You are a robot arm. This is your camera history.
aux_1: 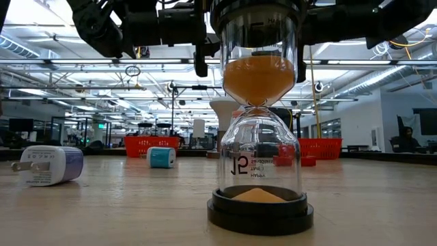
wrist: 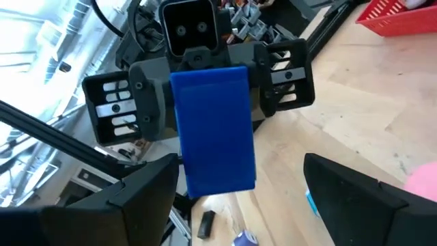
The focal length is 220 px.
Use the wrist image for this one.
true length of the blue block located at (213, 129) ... 6 centimeters
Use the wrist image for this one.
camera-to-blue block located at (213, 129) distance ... 11 centimeters
